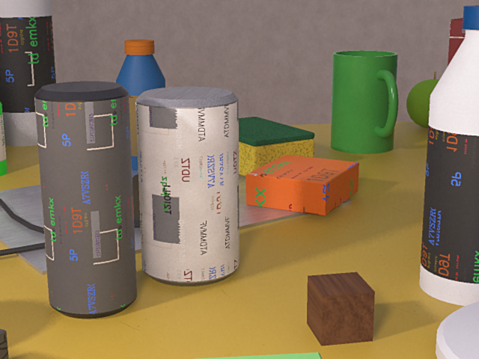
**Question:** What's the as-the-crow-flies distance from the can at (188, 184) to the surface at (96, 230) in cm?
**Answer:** 7.0 centimeters

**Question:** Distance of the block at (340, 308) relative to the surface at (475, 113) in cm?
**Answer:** 13.6 centimeters

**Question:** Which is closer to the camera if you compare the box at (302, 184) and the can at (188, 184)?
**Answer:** the can

